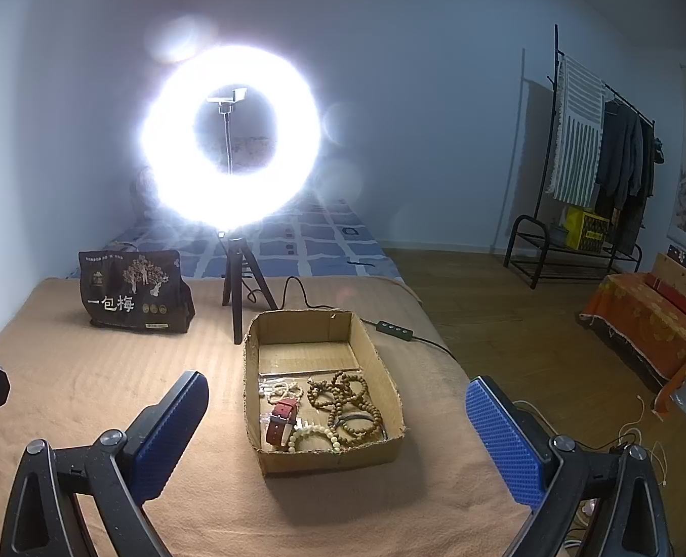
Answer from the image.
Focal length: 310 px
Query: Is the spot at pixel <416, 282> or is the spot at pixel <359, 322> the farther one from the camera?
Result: spot at pixel <416, 282>
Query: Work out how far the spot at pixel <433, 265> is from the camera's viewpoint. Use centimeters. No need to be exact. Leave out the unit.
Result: 180
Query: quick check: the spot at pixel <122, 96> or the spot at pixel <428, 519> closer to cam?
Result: spot at pixel <428, 519>
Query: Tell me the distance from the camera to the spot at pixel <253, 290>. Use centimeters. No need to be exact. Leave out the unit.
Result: 66
